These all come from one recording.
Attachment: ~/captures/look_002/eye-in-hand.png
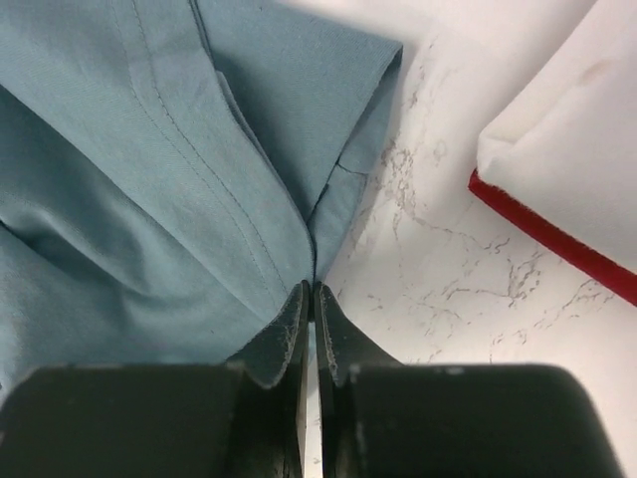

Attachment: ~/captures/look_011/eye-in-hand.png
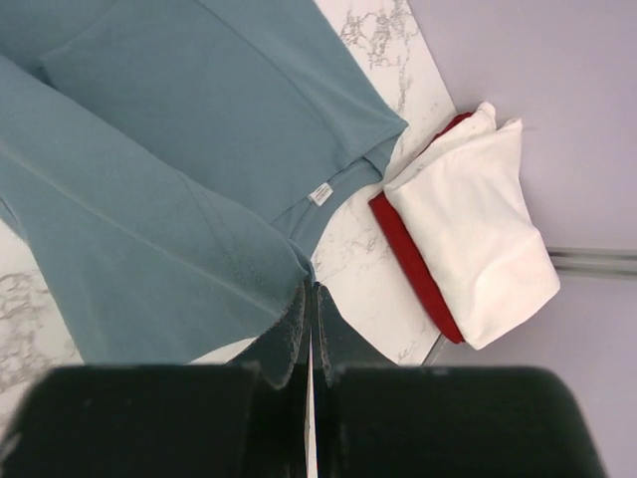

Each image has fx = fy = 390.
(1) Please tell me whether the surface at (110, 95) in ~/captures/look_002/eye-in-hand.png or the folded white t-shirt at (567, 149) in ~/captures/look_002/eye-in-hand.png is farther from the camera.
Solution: The surface at (110, 95) in ~/captures/look_002/eye-in-hand.png
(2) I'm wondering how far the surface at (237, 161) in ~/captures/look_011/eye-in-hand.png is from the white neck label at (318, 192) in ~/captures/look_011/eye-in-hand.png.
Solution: 9.2 cm
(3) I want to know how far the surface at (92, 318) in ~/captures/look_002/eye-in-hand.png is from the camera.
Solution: 15.0 cm
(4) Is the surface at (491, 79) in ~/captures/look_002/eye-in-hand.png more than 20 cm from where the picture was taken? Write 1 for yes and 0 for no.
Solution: 0
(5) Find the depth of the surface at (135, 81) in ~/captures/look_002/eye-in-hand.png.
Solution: 12.7 cm
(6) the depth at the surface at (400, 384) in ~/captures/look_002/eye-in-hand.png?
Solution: 3.3 cm
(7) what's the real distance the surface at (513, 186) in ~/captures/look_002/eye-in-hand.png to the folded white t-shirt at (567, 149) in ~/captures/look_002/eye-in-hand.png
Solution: 1.4 cm
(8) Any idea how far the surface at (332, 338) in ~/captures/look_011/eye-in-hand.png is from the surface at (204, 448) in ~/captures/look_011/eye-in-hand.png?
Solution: 6.5 cm
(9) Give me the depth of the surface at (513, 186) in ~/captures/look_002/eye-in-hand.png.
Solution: 9.4 cm
